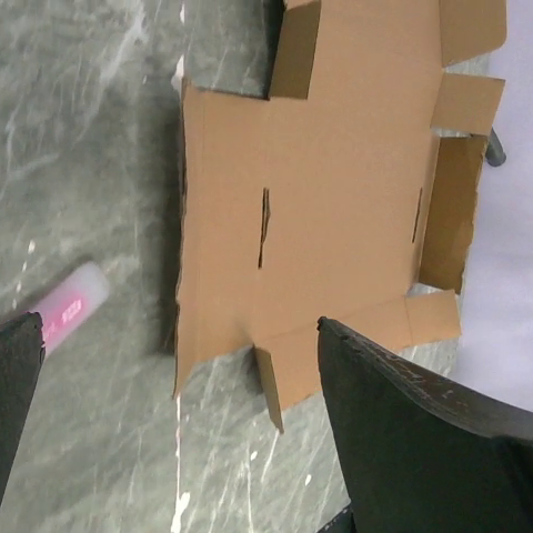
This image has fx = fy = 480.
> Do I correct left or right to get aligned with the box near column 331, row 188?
right
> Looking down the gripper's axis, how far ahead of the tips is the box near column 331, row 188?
about 23.9 cm
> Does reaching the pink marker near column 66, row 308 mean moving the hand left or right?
left
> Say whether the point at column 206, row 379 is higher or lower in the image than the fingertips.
lower
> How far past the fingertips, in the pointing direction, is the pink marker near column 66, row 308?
about 5.5 cm
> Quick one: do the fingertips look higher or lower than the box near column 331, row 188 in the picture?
lower
